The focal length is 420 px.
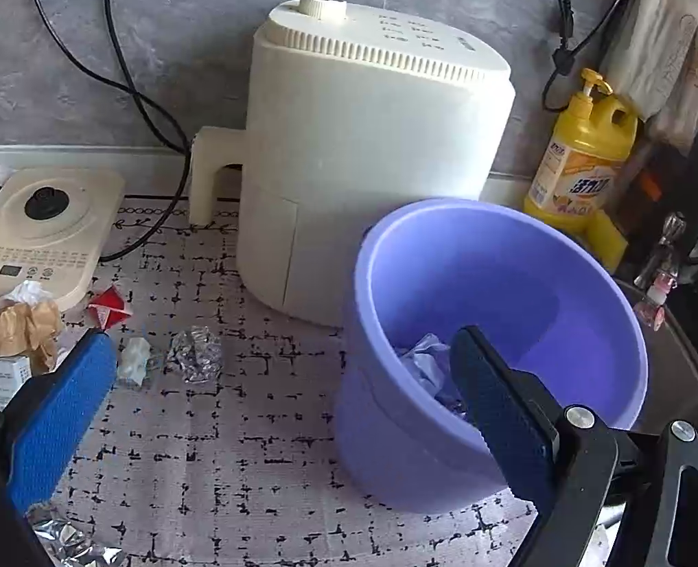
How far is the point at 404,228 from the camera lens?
0.263 m

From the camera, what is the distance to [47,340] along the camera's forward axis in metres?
0.272

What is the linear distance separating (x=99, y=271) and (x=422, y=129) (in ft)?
1.105

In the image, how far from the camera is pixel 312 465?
0.302 metres

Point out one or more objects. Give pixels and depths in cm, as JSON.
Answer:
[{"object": "foil ball", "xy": [198, 353], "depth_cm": 31.1}, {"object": "induction cooker", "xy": [33, 233], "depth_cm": 35.1}, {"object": "white scrap", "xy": [133, 357], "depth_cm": 30.1}, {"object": "purple bucket", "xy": [500, 322], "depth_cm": 33.4}, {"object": "silver foil packet", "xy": [75, 549], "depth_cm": 20.2}, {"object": "red wrapper", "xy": [109, 305], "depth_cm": 34.6}]

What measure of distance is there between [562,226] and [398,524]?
0.480 meters

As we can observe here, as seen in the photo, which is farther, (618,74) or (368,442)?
(618,74)

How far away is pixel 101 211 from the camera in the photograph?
39.9 centimetres

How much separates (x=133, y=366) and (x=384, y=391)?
213 mm

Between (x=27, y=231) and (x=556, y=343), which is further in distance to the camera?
(x=27, y=231)

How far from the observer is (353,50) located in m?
0.224

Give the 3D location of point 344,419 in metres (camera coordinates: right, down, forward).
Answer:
(-0.001, 0.095, 0.286)

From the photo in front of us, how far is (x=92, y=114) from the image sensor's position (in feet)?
1.346

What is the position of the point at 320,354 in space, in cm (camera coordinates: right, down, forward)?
(-2.4, 6.4, 37.6)

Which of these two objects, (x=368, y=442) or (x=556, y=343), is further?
(x=556, y=343)

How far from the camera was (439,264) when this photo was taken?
308 millimetres

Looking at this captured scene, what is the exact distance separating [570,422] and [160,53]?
0.482 metres

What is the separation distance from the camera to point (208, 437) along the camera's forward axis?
29.6cm
